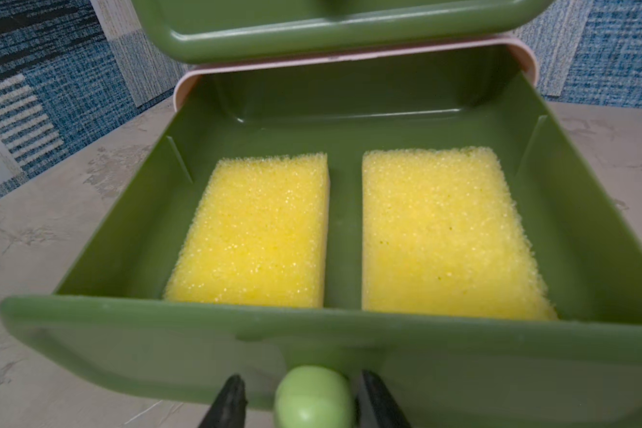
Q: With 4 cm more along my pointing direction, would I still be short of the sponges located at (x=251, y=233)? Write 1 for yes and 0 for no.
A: 1
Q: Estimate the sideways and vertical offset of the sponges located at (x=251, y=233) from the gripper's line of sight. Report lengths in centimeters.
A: left by 3 cm; up by 1 cm
